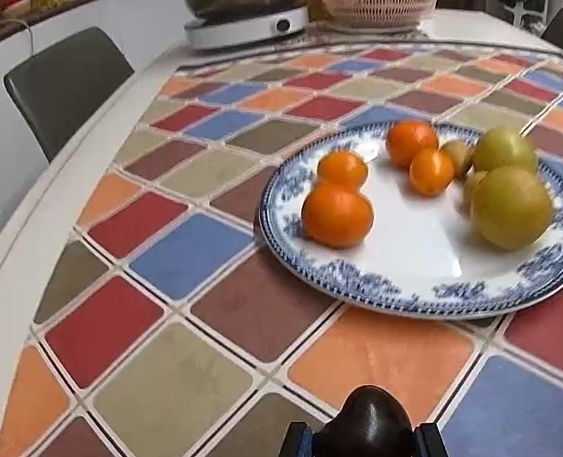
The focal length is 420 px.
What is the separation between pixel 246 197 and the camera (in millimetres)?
311

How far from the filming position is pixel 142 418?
0.179 metres

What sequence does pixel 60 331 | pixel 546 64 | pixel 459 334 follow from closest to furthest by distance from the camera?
pixel 459 334 → pixel 60 331 → pixel 546 64

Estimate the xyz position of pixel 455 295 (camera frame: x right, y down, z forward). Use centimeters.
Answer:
(8.5, 3.1, 19.0)

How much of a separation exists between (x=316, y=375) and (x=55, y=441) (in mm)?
145

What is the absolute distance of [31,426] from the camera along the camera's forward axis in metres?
0.185

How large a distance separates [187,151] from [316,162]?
5.80 inches

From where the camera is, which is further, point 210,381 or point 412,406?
point 210,381

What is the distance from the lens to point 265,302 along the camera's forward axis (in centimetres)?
22.4

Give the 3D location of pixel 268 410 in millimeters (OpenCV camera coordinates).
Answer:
(-8, 80, 171)

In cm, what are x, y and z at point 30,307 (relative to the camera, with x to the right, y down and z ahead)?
(-18.9, 4.4, 26.5)

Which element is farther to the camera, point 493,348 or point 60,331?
point 60,331

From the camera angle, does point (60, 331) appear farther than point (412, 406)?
Yes

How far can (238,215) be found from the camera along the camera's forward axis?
295mm

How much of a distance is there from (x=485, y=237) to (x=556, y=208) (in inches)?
2.46

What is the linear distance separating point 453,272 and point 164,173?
0.267m

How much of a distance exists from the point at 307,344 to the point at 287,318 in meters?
0.020

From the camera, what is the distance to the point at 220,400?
0.180 metres

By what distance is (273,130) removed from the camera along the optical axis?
0.401 m

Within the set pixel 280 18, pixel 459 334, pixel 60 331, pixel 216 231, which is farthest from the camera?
pixel 280 18

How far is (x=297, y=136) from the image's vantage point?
1.256 feet

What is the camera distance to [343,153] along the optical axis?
279mm

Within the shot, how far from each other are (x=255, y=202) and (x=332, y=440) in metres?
0.216
